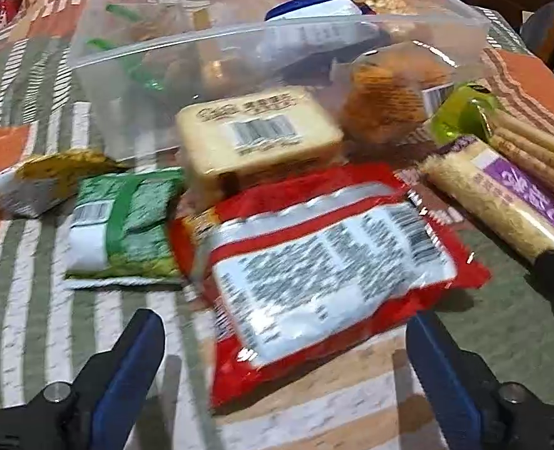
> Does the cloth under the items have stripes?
Yes, the cloth is striped.
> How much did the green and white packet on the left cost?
The photo doesn't show a price, so I can't tell what it cost.
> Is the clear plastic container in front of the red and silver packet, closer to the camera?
No, the clear plastic container is behind the packet.
> Camera distance of the red packet located at (324, 273)?
132 mm.
> How far does the spot located at (42, 185) lie from the point of view of this shot?
Estimated at 177 mm.
